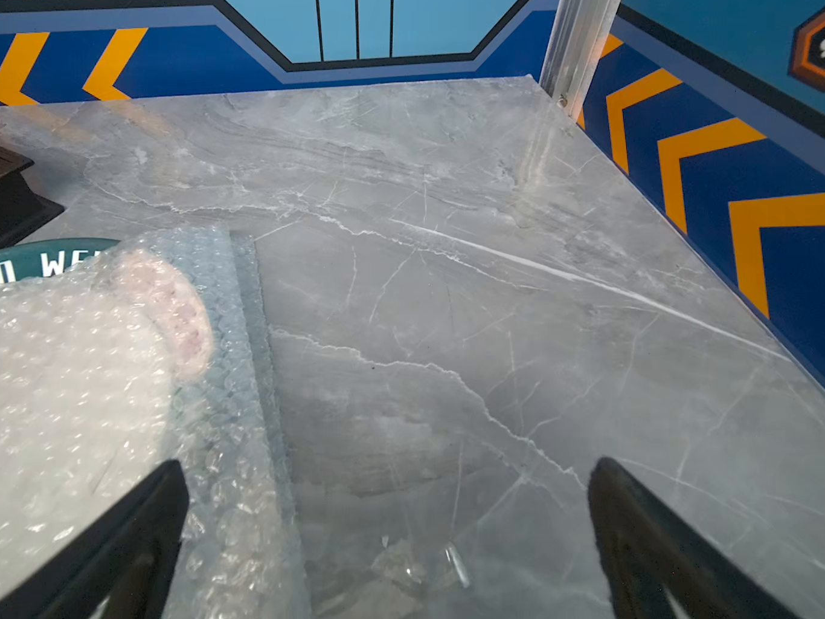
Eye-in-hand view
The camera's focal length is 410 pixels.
[request] how far ahead along the gripper direction is the close bubble wrap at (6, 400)
Give it in centimeters. Tell me briefly.
[reply] 4.6 cm in the pointing direction.
[request] Is the close bubble wrap to the gripper's left or to its right? Tell me briefly.
[reply] Easy: left.
